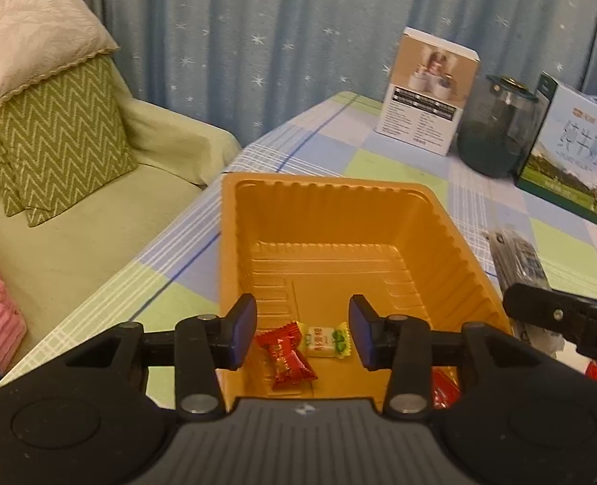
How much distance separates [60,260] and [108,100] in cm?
46.3

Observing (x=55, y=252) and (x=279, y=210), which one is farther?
(x=55, y=252)

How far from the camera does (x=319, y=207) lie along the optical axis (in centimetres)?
34.4

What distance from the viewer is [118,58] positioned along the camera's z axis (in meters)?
0.987

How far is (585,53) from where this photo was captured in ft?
1.482

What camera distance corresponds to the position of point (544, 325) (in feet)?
0.441

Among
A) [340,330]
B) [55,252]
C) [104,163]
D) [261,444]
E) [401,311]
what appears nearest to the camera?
[261,444]

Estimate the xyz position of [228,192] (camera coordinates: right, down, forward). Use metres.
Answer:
(-0.060, -0.043, 0.299)

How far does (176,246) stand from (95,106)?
723 mm

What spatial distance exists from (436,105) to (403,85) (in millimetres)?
64

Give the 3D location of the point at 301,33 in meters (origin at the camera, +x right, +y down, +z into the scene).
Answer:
(0.005, -0.507, 0.762)

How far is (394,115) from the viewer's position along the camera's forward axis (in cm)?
56.4

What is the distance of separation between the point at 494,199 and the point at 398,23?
0.447 meters

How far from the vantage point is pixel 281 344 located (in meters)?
0.256

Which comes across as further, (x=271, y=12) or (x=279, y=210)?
(x=271, y=12)

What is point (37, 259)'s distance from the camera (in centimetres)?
66.4

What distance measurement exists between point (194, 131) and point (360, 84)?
1.469 ft

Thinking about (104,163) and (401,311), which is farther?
(104,163)

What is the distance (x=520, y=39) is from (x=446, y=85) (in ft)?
1.053

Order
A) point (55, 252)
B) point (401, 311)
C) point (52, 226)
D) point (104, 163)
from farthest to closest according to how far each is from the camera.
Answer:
point (104, 163), point (52, 226), point (55, 252), point (401, 311)

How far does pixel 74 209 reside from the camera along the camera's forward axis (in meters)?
0.801

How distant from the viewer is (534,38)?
53.0 cm

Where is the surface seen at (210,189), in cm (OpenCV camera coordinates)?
(-10.3, -6.1, 40.5)
